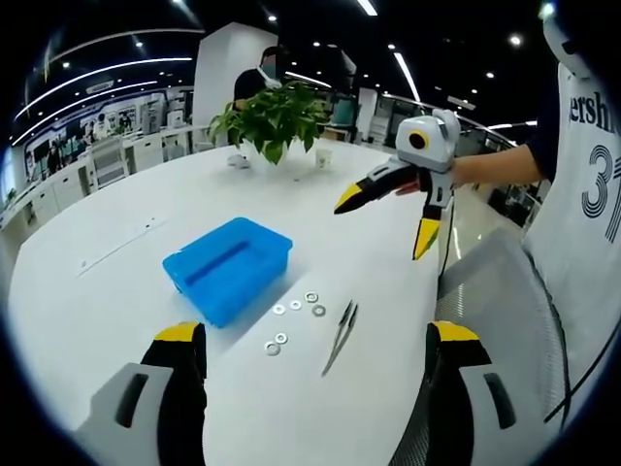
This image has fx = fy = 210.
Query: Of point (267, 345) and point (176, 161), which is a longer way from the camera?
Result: Point (176, 161)
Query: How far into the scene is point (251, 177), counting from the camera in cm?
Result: 67.0 centimeters
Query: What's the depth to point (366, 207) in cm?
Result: 56.8 centimeters
